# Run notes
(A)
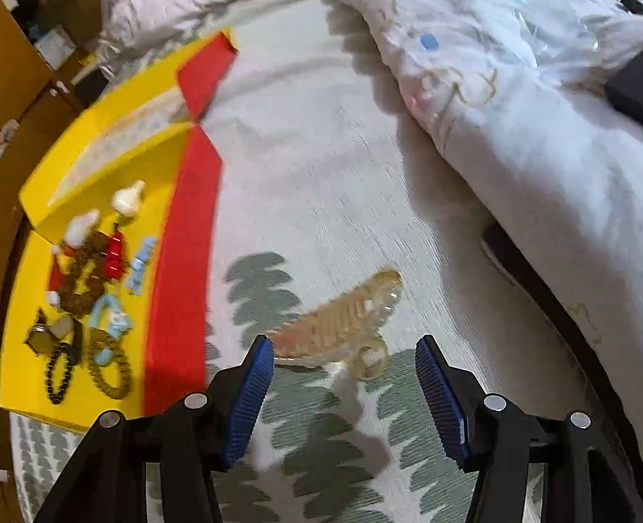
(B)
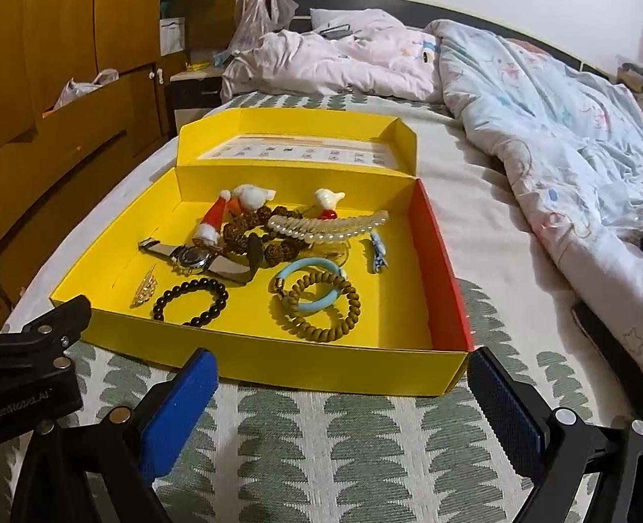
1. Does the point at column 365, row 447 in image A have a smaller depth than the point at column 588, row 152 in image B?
Yes.
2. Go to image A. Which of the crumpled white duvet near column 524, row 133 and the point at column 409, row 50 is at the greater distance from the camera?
The point at column 409, row 50.
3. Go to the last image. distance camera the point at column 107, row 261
Approx. 26.8 centimetres.
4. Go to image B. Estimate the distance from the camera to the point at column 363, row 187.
Approx. 37.3 centimetres.
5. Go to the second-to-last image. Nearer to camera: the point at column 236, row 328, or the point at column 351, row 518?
The point at column 351, row 518.
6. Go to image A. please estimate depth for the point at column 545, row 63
Approx. 17.6 centimetres.
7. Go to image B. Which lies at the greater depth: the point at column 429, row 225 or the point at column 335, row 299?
The point at column 429, row 225.
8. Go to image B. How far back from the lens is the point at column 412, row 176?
Approx. 36.1 centimetres.
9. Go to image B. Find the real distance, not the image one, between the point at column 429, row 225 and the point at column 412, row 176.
Approx. 10.3 centimetres.
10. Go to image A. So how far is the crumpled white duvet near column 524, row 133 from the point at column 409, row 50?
Approx. 14.6 centimetres.
